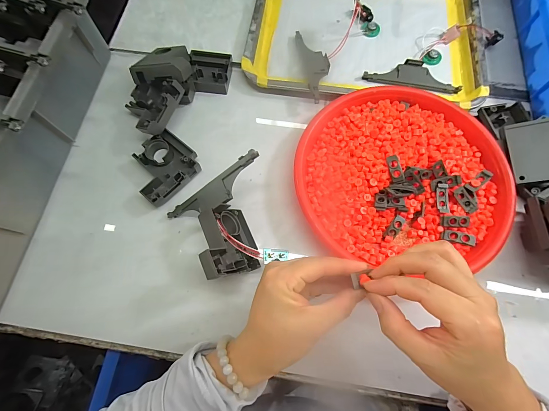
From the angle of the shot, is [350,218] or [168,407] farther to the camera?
[350,218]

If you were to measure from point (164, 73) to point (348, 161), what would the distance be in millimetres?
259

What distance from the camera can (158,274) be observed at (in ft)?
1.03

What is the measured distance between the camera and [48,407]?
0.51 m

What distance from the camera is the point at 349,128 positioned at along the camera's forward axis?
1.149 feet

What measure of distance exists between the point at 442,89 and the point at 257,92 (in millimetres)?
269

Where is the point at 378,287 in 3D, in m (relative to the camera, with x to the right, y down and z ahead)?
(0.077, 0.060, 0.198)

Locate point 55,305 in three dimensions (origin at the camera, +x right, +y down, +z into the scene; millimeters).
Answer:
(-254, 116, 313)

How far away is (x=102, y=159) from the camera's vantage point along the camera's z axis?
0.36 meters

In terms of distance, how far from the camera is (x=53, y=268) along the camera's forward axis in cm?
32.2

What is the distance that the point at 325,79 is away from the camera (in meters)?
0.40

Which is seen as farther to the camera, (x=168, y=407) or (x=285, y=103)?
(x=285, y=103)

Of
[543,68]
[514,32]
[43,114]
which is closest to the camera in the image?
[43,114]

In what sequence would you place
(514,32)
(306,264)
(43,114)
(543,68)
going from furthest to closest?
(514,32), (543,68), (43,114), (306,264)

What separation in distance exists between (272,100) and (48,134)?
0.29m

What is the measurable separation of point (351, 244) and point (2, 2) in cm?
47.9

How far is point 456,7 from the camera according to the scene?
0.45 metres

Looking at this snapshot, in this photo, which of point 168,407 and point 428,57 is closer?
point 168,407

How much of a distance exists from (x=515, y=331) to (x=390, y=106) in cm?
30.4

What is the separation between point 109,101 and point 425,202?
45.0 centimetres

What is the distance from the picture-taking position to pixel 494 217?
31.8 centimetres

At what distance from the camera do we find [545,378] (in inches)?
11.24

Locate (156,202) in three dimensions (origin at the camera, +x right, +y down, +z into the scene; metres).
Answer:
(-0.143, -0.004, 0.328)
